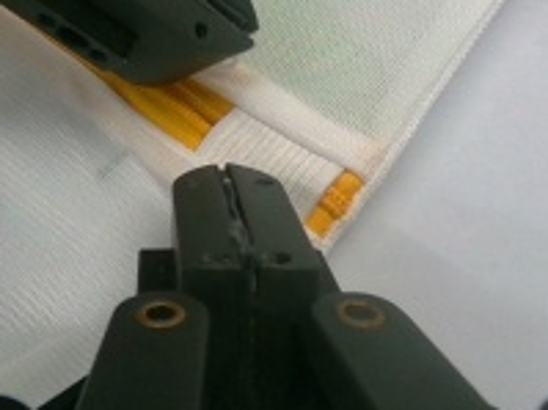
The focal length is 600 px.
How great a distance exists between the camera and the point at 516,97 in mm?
123

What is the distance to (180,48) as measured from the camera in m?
0.098

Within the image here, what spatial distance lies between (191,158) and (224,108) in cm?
1.2

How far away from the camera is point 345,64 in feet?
0.404

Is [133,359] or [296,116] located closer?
[133,359]

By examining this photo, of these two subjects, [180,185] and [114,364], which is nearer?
[114,364]

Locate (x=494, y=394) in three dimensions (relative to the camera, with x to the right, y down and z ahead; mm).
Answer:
(35, 31, 105)

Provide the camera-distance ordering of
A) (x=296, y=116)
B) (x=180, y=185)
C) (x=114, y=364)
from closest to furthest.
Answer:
(x=114, y=364), (x=180, y=185), (x=296, y=116)

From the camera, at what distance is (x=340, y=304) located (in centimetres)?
7.0

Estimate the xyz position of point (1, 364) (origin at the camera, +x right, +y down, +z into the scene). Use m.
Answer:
(-0.051, 0.030, 0.106)

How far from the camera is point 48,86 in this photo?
123 mm

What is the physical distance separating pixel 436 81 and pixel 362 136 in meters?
0.020

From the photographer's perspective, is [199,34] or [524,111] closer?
[199,34]

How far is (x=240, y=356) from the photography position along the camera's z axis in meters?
0.072

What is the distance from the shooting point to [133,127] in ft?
0.389

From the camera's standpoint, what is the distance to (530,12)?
0.129 m

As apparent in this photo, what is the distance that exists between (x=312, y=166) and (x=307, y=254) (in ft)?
0.128

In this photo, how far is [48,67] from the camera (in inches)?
4.89

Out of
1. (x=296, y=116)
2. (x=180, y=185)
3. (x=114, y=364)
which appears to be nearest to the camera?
(x=114, y=364)

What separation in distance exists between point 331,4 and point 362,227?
0.160 ft

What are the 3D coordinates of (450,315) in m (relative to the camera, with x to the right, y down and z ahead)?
(0.029, 0.019, 0.109)

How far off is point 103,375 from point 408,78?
89 millimetres

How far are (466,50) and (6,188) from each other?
0.315 feet
